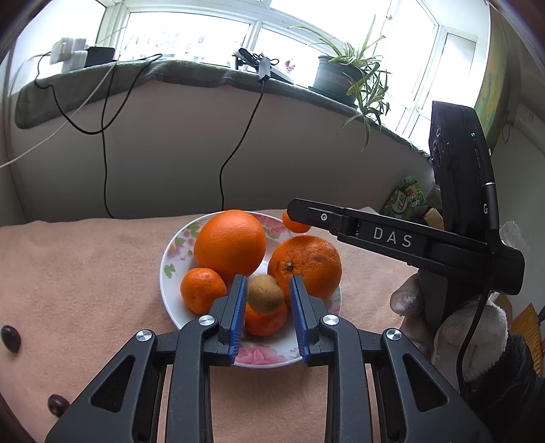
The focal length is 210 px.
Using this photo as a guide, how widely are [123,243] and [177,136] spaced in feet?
0.671

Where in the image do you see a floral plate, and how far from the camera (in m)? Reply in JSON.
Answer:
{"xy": [177, 239], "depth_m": 0.194}

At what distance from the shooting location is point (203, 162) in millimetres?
363

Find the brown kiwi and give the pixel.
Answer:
(265, 295)

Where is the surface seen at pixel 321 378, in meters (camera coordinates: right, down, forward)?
(0.049, 0.141, 0.152)

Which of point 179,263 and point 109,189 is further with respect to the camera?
point 109,189

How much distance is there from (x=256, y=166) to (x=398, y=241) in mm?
369

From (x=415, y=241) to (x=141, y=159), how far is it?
386 mm

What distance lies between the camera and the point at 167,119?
28.1 centimetres

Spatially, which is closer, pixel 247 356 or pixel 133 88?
pixel 247 356

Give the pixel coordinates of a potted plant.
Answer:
(344, 75)

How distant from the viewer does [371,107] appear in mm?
331

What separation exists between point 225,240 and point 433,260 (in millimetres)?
149

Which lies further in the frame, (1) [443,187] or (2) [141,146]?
(2) [141,146]

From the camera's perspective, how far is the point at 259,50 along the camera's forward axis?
0.827 meters

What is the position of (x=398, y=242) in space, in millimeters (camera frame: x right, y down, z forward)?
(63, 8, 87)

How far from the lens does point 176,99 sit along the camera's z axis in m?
0.267

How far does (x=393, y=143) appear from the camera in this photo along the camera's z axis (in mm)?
547

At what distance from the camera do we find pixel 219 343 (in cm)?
6.8

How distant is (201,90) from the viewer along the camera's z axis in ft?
0.906
